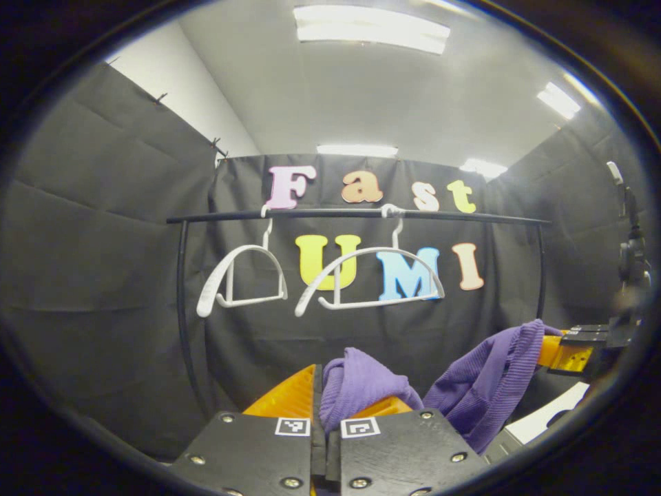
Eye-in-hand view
From where the picture was taken, point (322, 200) is about 121.4 cm away.
The depth of point (213, 251) is 102.8 cm.
In camera coordinates, point (143, 235) has a depth of 67.5 cm.
Given point (295, 410) and point (345, 271), the farther one from the lens is point (345, 271).
The range from the camera to point (240, 168) is 122.5 cm.
The camera is separated from point (255, 113) by 202.5 cm.
The distance from point (240, 168) to point (295, 410) is 143.4 cm.
